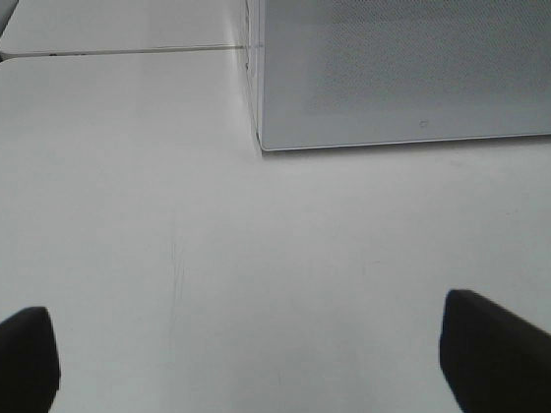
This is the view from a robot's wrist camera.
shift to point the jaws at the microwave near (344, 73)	9.3 cm right, 3.4 cm up.
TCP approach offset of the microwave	37.2 cm.
